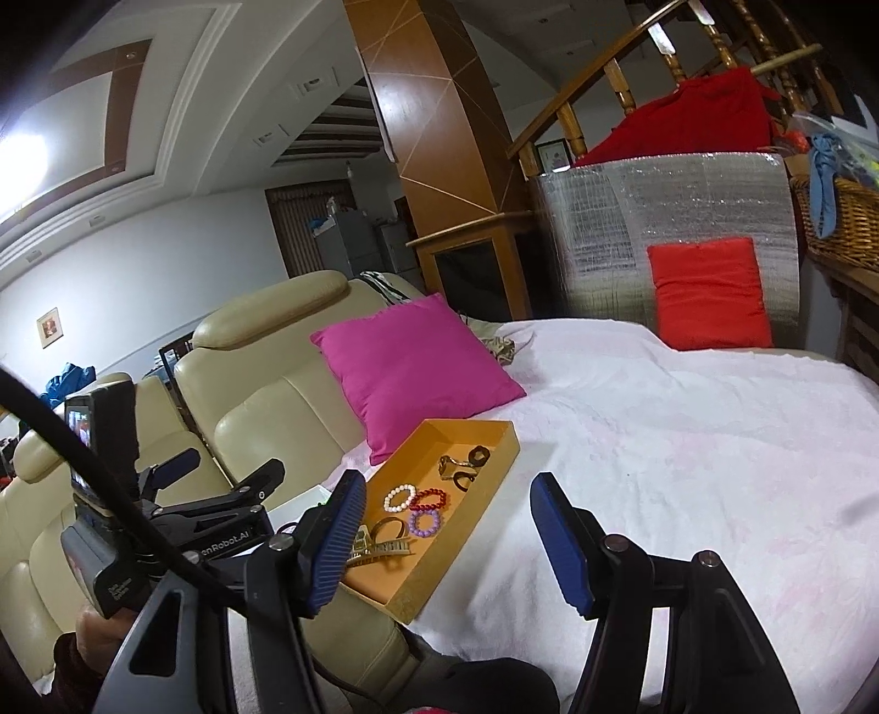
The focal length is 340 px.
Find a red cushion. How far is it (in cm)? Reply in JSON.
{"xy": [709, 291], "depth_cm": 76.0}
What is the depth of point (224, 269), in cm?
325.4
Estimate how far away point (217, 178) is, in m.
2.676
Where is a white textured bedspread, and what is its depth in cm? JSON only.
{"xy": [700, 457], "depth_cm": 39.9}
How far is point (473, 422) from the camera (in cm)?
60.3
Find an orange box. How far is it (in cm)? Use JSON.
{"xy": [413, 464], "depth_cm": 62.8}
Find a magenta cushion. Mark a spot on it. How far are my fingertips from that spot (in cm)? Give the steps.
Where the fingertips would meet: at (447, 479), depth ≈ 12.9 cm
Magenta cushion: at (407, 365), depth ≈ 72.3 cm
Forward = object depth − fingertip depth = 72.3 − 12.9 = 59.4 cm
Right of the fingertips ≈ -8.1 cm
Down from the fingertips ≈ -8.2 cm
Straight-line distance = √(forward² + right² + down²) = √(59.4² + (-8.1)² + (-8.2)²) = 60.5 cm
